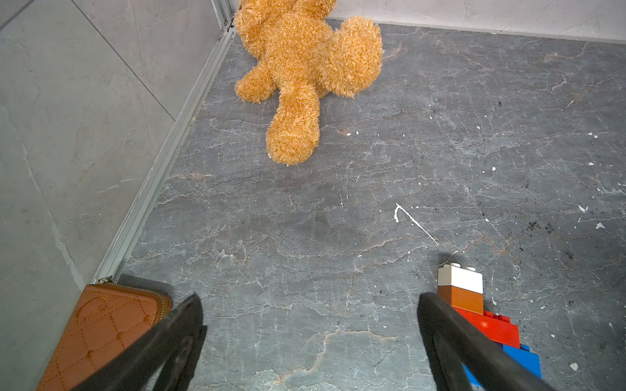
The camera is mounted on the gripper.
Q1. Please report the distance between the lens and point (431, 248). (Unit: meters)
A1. 0.279

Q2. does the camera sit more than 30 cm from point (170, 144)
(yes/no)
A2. Yes

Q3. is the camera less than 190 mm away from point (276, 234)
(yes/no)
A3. No

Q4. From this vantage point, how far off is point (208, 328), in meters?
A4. 0.257

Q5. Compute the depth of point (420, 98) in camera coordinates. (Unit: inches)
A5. 14.6

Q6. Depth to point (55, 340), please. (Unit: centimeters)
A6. 29.6

